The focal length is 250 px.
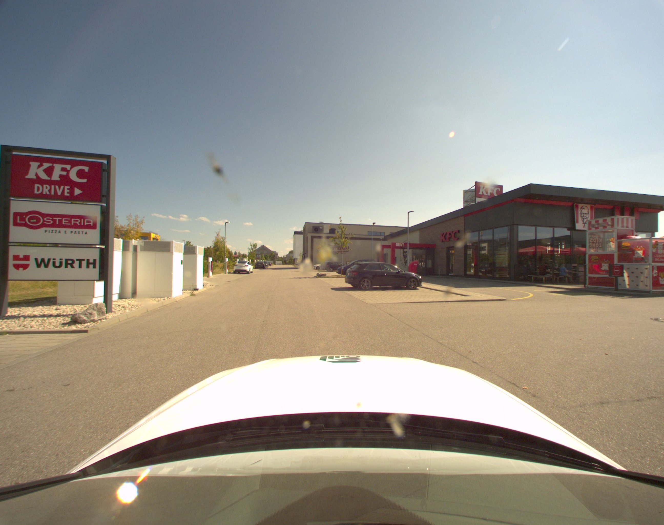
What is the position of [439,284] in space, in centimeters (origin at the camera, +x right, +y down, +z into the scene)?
(672, 151, 1616)

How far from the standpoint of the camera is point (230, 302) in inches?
377

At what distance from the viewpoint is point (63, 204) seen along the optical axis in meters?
6.61

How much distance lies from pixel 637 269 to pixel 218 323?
717 inches

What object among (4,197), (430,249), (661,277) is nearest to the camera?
(4,197)

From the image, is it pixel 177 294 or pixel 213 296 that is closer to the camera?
pixel 177 294

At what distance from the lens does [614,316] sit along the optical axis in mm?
7084

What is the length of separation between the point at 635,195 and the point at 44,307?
33388 millimetres

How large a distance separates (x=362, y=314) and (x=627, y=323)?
669cm

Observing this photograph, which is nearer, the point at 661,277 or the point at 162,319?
the point at 162,319

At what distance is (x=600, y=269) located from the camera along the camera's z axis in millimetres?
13219

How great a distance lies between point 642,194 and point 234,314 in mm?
28634

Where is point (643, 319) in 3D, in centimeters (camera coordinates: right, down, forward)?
(842, 157, 681)

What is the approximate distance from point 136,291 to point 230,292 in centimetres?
394

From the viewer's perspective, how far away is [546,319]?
21.4 ft

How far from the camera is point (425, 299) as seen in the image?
9.53 meters

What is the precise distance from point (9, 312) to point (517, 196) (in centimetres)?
2451

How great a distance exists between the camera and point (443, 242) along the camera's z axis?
85.1 feet

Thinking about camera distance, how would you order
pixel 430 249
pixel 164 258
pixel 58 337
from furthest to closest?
pixel 430 249 → pixel 164 258 → pixel 58 337

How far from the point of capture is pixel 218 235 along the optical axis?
69.7 metres

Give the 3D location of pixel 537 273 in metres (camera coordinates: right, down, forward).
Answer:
(14.84, 0.88, 18.34)

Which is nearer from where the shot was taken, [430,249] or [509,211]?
[509,211]

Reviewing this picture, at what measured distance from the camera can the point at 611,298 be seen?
1040 cm
